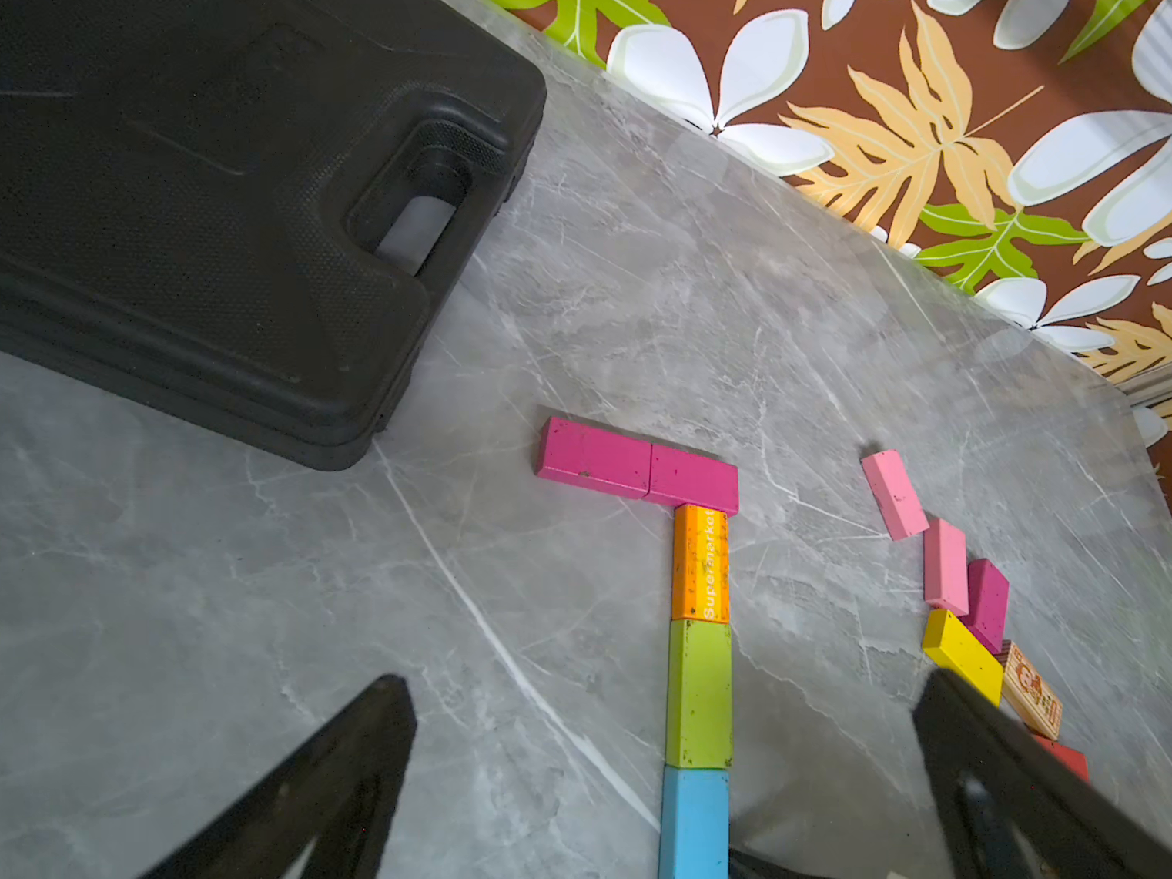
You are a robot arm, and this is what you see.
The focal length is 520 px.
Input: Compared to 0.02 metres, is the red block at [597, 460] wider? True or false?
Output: true
